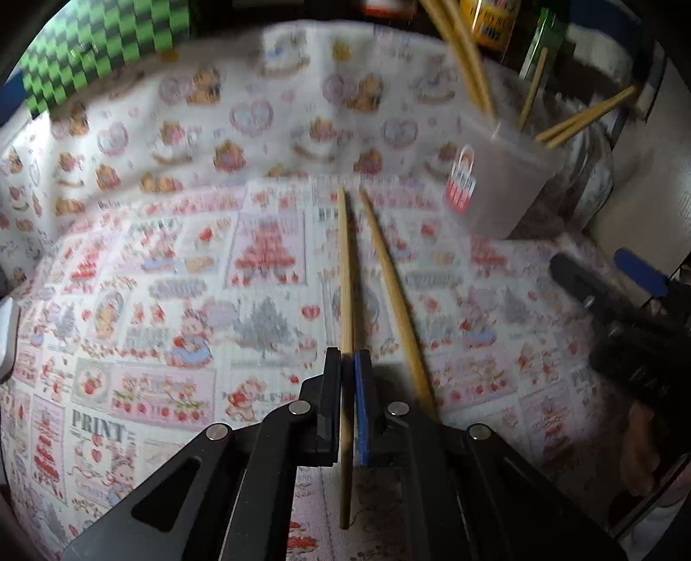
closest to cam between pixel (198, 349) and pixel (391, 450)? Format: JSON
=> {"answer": "pixel (391, 450)"}
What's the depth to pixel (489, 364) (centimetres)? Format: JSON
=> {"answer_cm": 14.1}
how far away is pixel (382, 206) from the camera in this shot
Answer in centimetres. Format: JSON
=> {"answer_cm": 21.8}
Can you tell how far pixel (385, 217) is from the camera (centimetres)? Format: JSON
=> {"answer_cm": 20.9}
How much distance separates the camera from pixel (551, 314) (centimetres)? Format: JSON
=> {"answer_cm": 16.9}
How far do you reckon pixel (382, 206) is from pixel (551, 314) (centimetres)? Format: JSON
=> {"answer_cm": 17.3}
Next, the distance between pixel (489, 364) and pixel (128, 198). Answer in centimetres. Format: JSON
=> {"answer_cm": 34.4}
